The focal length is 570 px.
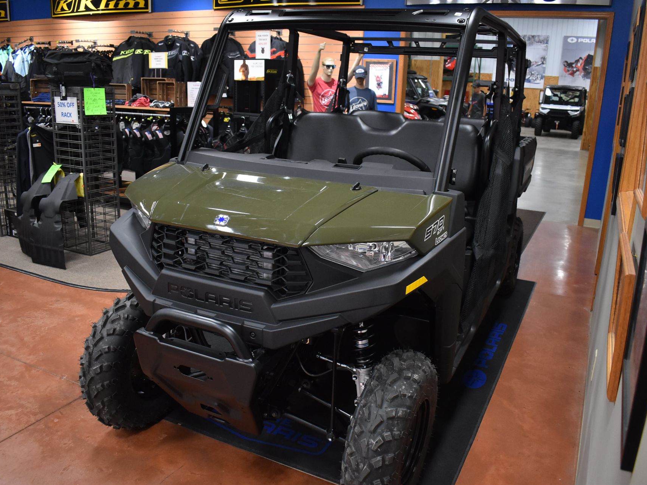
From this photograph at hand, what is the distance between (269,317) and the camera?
179cm

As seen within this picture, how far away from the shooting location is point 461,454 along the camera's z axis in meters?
2.39

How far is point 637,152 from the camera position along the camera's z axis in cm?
211

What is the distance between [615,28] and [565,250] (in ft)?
7.92

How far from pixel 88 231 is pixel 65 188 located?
0.43 m

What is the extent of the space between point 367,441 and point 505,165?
1578 mm

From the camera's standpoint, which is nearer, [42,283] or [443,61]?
[42,283]

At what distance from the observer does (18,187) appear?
539 centimetres

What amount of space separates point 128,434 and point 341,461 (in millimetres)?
956

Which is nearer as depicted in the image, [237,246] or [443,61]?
[237,246]

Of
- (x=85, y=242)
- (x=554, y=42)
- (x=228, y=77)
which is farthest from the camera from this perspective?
(x=554, y=42)

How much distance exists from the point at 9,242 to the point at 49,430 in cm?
341

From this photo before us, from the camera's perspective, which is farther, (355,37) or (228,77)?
(228,77)

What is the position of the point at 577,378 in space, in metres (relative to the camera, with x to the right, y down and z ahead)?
(1.38, 0.74, 3.06)

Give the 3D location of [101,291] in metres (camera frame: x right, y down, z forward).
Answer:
(-1.62, 0.36, 4.14)

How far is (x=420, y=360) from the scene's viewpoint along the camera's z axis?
2.01 meters

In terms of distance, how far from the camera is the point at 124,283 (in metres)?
4.33

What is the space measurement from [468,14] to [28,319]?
10.3 feet

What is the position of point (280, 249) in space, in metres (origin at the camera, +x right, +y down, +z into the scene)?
(-0.14, 0.02, 1.83)

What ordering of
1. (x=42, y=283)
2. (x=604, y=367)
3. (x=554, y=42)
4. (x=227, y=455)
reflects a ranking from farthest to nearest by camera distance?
(x=554, y=42), (x=42, y=283), (x=227, y=455), (x=604, y=367)

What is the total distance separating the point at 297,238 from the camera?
1.76 m

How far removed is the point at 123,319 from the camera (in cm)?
233

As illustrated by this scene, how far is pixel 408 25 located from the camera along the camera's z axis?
217cm
